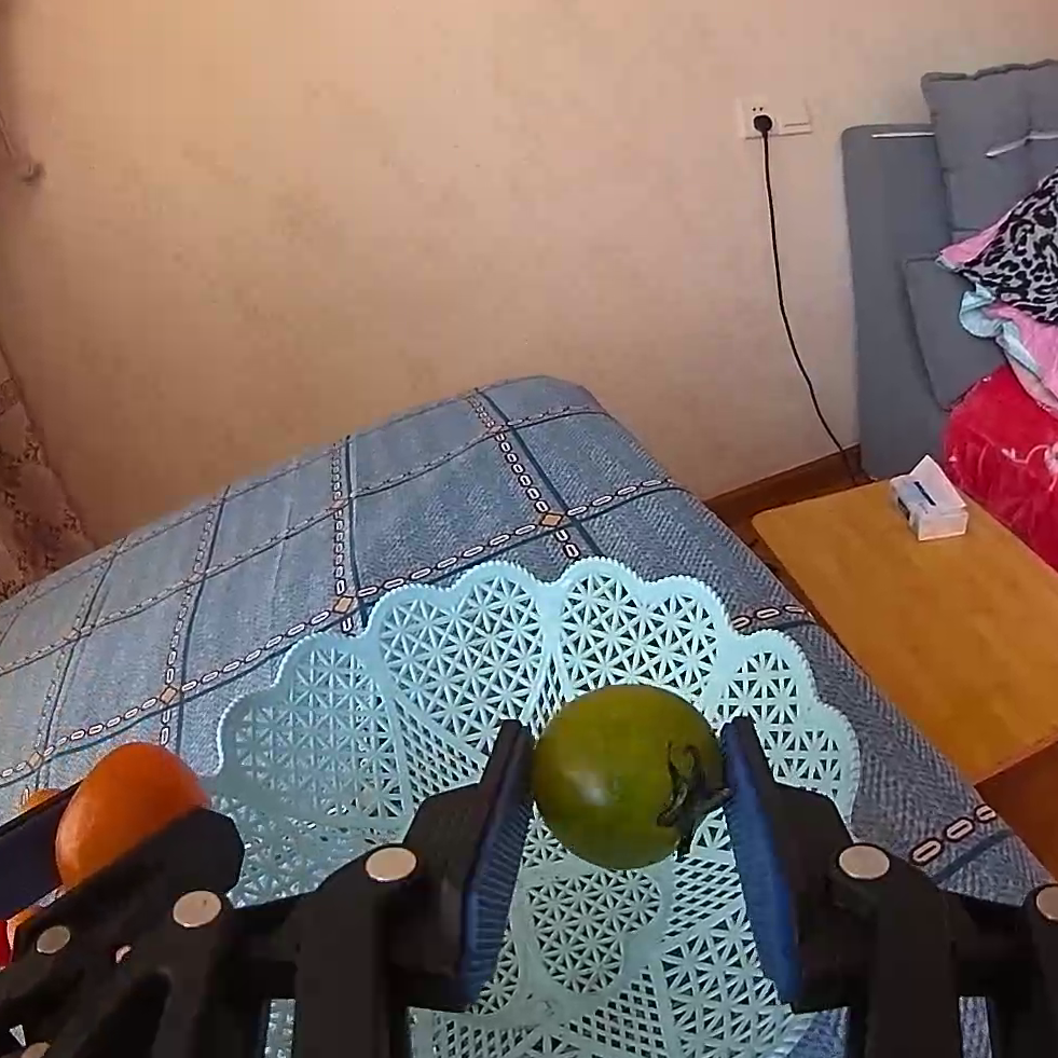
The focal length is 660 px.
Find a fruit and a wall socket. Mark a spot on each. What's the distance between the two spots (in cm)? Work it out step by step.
Fruit: at (628, 764), depth ≈ 10.2 cm
Wall socket: at (789, 117), depth ≈ 109.2 cm
Offset in the image plane ≈ 100.6 cm
Depth offset = 109.2 - 10.2 = 99.0 cm
Straight-line distance = sqrt(offset in the image plane^2 + depth offset^2) = sqrt(100.6^2 + 99.0^2) = 141.1 cm
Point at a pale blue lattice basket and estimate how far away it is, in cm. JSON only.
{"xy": [628, 1007], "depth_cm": 16.1}
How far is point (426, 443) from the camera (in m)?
0.485
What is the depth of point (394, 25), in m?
0.773
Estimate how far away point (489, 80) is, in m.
0.889
